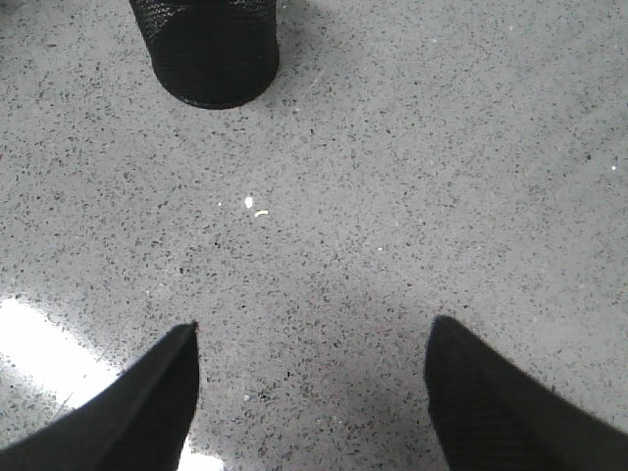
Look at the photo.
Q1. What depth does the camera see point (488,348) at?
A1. Estimated at 0.097 m.

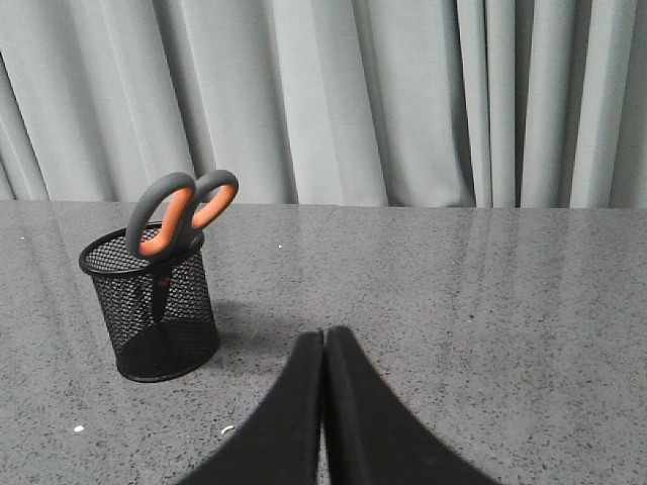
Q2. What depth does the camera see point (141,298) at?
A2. Estimated at 0.353 m.

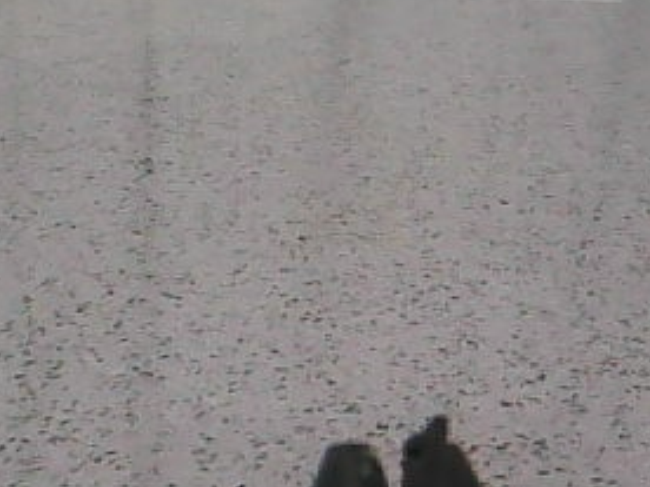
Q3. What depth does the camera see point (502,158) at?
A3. Estimated at 0.421 m.

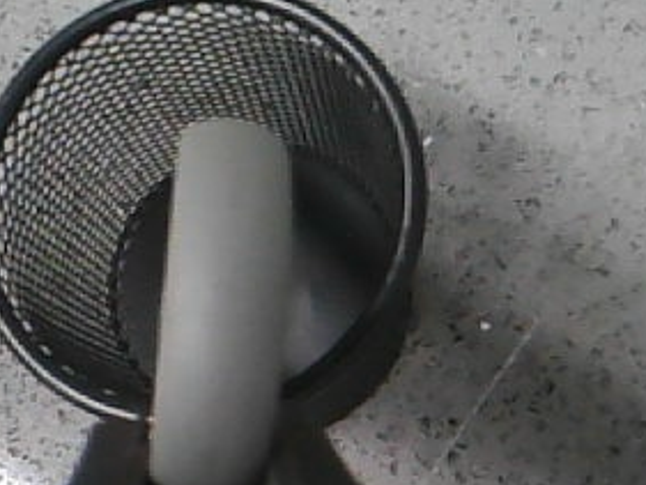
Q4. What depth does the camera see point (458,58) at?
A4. Estimated at 0.316 m.

